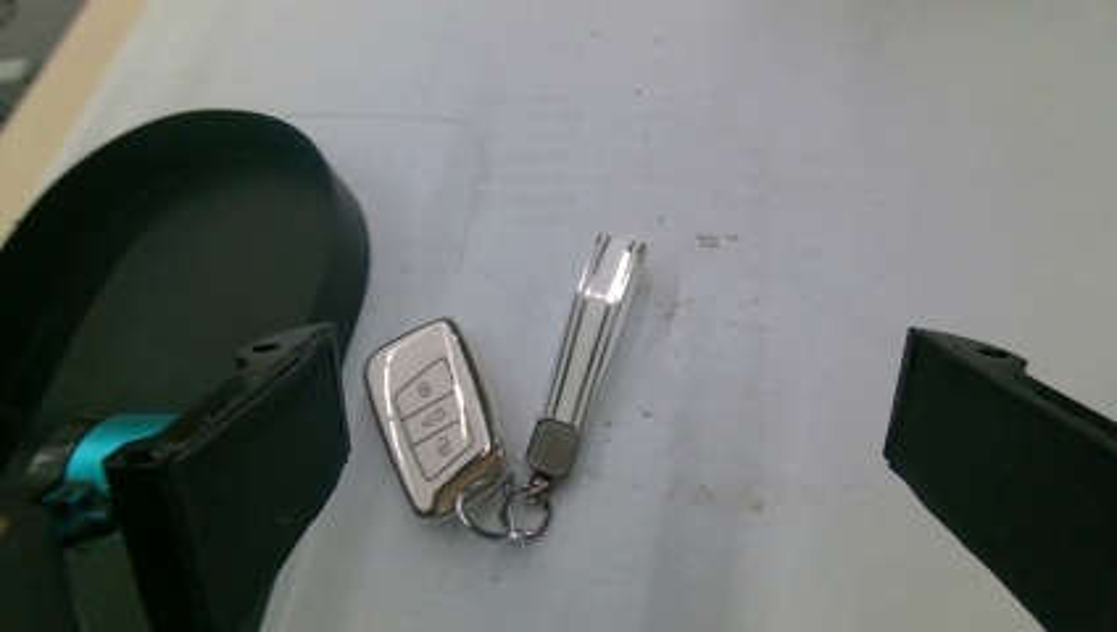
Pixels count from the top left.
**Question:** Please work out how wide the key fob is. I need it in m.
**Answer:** 0.037 m.

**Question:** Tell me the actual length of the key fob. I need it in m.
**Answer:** 0.063 m.

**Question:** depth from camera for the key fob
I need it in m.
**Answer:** 0.198 m.

